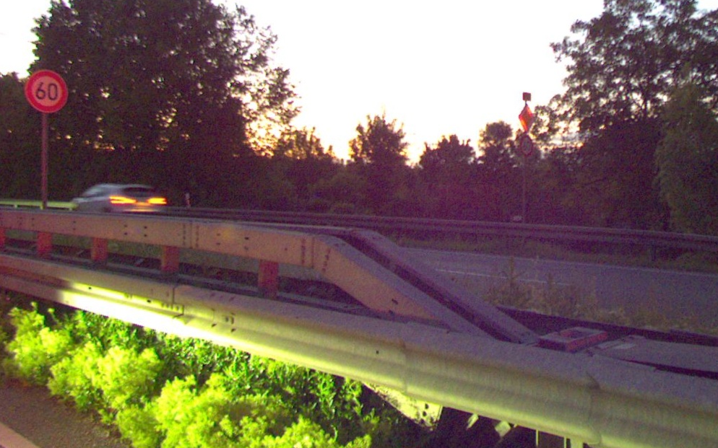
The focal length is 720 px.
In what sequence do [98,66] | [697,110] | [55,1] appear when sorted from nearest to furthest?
1. [697,110]
2. [98,66]
3. [55,1]

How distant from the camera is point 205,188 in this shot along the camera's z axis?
36.6 metres

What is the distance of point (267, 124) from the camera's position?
41304 mm

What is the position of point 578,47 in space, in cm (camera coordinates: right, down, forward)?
(1091, -851, 3436)

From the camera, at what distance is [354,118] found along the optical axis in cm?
4341

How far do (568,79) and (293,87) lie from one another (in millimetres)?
13840

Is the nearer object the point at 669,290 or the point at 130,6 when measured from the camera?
the point at 669,290

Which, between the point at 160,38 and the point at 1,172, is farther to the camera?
the point at 1,172

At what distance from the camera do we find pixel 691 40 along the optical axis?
109 ft

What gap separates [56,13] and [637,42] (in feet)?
96.9

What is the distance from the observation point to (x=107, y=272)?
692 centimetres

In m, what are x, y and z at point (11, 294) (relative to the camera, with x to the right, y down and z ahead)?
(-3.42, 0.66, 7.69)

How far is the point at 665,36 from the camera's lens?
102ft

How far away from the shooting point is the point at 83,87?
3683cm

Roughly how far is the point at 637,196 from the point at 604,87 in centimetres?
543

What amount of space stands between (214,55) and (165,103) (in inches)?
129

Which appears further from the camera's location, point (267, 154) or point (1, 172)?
point (1, 172)

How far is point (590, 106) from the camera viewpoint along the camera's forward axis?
3208 centimetres

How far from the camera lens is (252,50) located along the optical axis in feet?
125

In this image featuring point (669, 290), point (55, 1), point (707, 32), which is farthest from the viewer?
point (55, 1)

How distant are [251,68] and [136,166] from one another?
8575 millimetres

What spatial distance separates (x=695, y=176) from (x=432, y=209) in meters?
19.6

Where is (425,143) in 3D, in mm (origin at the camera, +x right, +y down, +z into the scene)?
(7336, -8538, 77167)
